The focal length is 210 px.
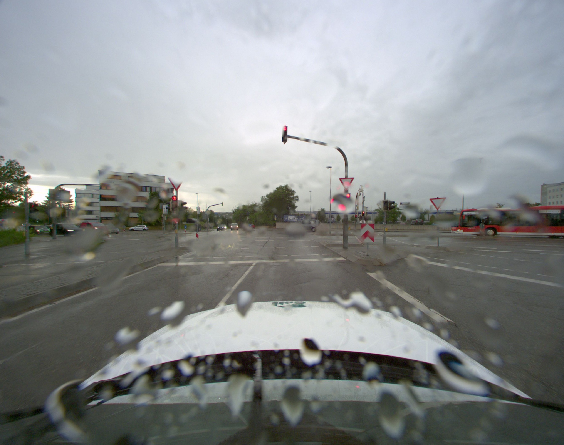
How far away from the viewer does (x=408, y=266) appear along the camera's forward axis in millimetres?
7260

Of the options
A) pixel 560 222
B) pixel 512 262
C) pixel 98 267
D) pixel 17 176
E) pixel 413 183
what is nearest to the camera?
pixel 98 267

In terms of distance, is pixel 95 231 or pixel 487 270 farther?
pixel 95 231

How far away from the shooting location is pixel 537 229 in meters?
21.0

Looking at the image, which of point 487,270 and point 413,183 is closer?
point 487,270

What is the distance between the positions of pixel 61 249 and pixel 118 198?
6072 centimetres

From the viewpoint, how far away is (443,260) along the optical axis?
849 centimetres

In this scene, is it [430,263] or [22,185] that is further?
[22,185]

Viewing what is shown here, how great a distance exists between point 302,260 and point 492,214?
26508 mm

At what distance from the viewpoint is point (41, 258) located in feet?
34.5

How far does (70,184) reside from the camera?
76.2 ft

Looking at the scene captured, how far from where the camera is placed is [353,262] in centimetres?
834

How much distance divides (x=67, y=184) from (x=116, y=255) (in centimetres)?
2031

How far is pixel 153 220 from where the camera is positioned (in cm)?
5646

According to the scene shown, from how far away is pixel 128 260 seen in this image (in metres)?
8.23

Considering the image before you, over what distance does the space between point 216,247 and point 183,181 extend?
421 cm

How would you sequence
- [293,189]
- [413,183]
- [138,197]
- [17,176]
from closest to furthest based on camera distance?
1. [413,183]
2. [17,176]
3. [293,189]
4. [138,197]

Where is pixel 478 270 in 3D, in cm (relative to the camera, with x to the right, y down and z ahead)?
(626, 158, 685)

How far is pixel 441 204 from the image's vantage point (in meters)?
12.4

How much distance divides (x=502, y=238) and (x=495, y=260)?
16.2 meters

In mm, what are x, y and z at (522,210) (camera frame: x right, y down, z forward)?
(24018, -1042, 21437)

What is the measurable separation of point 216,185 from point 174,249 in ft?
14.3

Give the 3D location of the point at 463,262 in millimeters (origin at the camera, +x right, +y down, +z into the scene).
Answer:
(6881, 1579, 8168)
